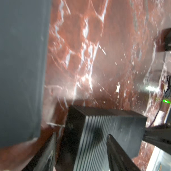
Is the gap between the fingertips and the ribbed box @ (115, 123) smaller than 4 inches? yes
